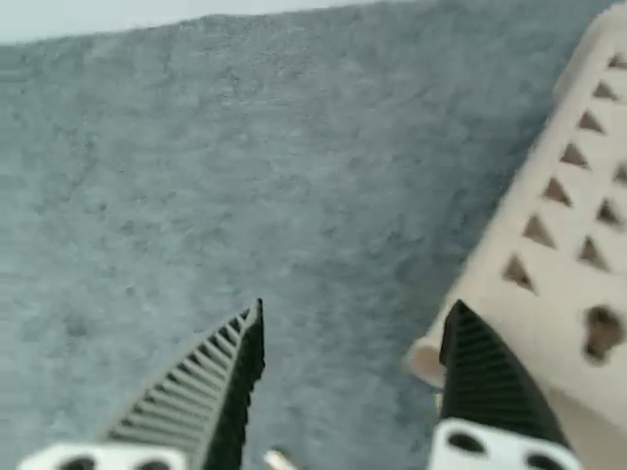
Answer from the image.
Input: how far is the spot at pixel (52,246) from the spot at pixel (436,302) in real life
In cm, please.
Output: 20.1
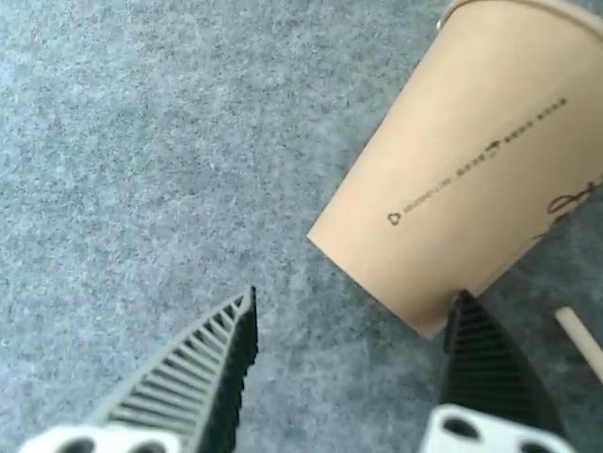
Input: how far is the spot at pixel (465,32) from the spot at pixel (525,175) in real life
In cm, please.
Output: 4.3
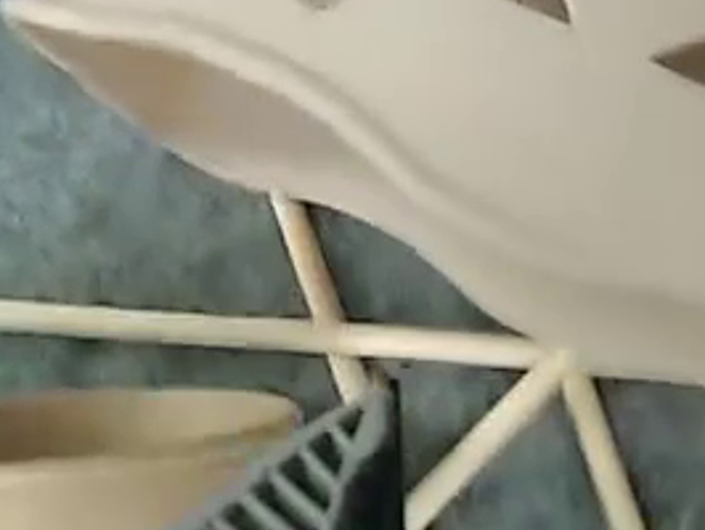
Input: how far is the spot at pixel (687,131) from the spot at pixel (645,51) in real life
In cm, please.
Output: 1.2
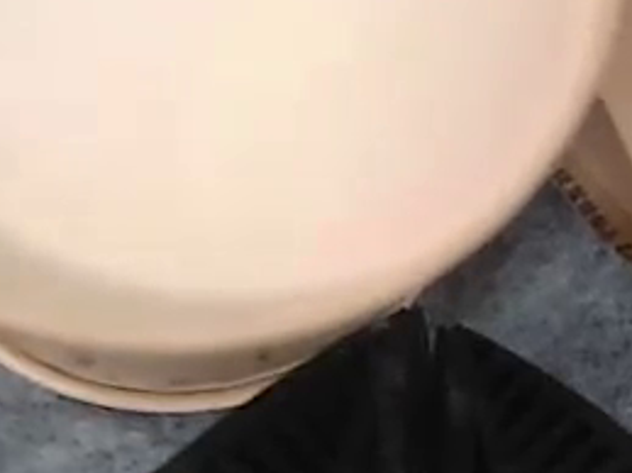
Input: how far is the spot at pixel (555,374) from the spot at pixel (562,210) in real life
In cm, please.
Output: 2.3
